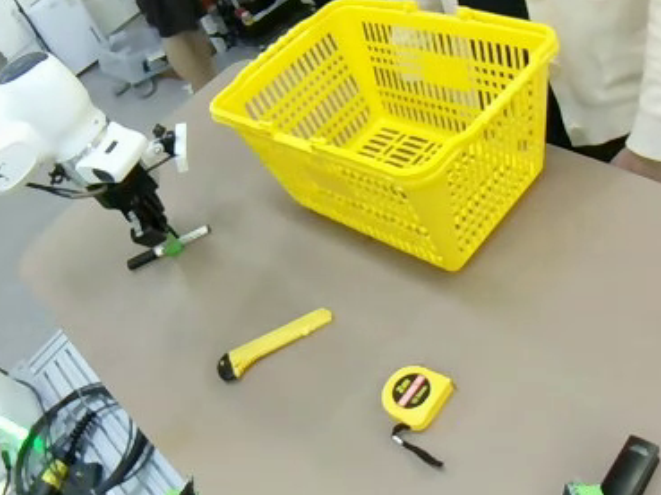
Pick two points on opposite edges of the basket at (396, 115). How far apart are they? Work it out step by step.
True span: about 27.5 cm
Edges: (338, 221), (431, 15)
Span in the image = sqrt((431 - 338)^2 + (221 - 15)^2) = 226 px
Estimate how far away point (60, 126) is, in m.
0.695
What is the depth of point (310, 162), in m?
0.687
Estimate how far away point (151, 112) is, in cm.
327.1
